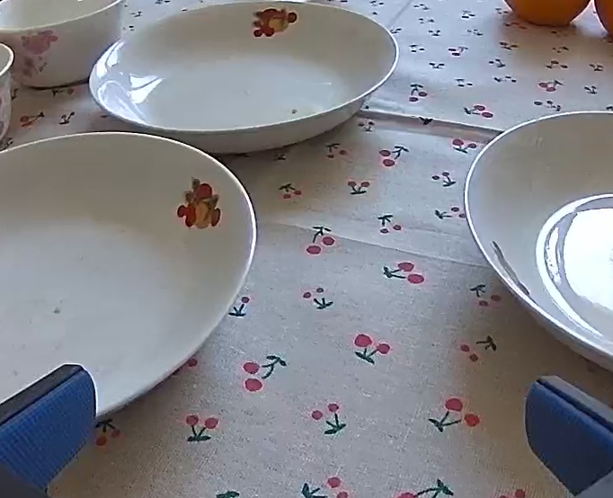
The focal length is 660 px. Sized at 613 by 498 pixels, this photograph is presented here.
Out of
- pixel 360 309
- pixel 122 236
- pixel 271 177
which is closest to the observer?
pixel 360 309

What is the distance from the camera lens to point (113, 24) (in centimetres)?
41.9

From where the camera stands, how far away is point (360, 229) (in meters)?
0.301

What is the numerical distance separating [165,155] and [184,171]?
0.048 ft

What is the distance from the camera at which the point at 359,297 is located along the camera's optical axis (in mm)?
266

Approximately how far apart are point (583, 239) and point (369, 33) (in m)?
0.200

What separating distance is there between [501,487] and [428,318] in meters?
0.078

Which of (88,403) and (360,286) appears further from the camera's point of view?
(360,286)

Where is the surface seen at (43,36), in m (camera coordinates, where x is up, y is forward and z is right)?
(0.132, 0.384, -0.166)

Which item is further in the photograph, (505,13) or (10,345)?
(505,13)

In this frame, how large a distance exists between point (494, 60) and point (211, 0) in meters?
0.257

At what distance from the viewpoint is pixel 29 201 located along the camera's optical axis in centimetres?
30.6

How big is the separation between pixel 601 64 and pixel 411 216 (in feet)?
0.768

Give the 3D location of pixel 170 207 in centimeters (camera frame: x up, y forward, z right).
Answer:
(1.9, 29.7, -6.1)

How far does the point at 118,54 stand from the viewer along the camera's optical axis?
39.6 cm

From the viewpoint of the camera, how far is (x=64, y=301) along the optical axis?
0.263 metres

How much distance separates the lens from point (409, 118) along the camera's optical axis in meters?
0.371

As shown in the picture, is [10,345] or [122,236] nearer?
[10,345]

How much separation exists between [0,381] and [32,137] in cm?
20.3

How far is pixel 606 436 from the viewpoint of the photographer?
97mm

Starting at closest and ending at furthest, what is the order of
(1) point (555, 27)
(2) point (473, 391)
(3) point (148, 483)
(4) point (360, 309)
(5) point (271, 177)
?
(3) point (148, 483) < (2) point (473, 391) < (4) point (360, 309) < (5) point (271, 177) < (1) point (555, 27)

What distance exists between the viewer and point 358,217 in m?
0.307

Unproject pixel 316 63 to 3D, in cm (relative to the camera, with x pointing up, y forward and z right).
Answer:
(12.0, 42.3, 0.7)
